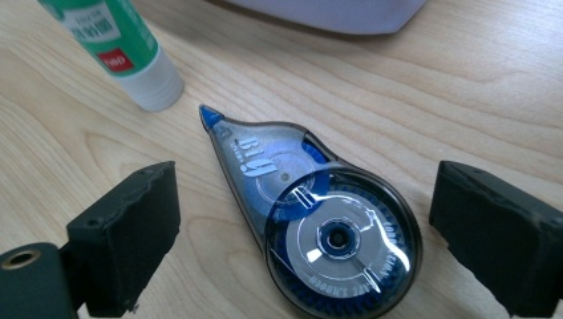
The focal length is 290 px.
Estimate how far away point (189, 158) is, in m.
0.128
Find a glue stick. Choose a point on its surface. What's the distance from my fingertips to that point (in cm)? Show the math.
Where the fingertips would meet: at (303, 176), depth ≈ 11.2 cm
Glue stick: at (122, 45), depth ≈ 10.9 cm
Ahead = object depth - fingertip depth = 10.9 - 11.2 = -0.3 cm
Right of the fingertips ≈ -6.9 cm
Down from the fingertips ≈ -4.9 cm
Total distance = sqrt(ahead^2 + right^2 + down^2) = sqrt((-0.3)^2 + (-6.9)^2 + (-4.9)^2) = 8.5 cm
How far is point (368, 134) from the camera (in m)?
0.119
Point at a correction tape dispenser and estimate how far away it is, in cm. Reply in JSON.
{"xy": [319, 225], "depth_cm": 9.2}
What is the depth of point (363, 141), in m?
0.118
